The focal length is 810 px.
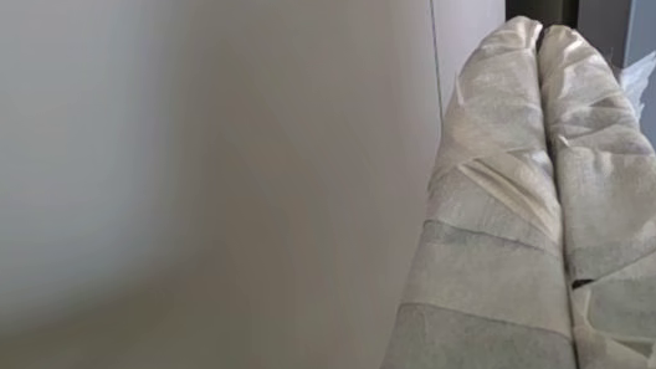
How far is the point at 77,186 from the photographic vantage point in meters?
0.44

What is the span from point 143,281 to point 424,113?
217 mm

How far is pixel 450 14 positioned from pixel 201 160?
18.9 cm

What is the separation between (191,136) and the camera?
467mm

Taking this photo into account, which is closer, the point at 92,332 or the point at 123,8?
the point at 123,8

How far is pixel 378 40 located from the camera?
50.8cm

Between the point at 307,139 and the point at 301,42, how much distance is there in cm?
7.8

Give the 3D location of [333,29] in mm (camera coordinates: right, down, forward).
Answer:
(4, -92, 480)

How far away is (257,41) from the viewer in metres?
0.45

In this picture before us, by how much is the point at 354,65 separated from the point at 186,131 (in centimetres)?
11.2

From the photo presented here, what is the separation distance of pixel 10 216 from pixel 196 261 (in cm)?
13.1

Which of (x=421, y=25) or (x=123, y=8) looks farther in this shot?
(x=421, y=25)

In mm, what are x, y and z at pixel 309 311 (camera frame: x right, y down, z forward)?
(-11, 95, 653)

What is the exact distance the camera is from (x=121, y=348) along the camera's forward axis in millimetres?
546

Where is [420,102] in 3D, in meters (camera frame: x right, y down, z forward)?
(0.066, -0.059, 0.575)

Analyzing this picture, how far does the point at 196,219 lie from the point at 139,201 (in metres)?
0.04

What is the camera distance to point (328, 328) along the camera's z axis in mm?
689

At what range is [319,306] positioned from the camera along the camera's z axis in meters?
0.66

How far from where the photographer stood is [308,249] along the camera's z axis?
0.60 meters

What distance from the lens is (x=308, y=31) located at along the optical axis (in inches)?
18.48
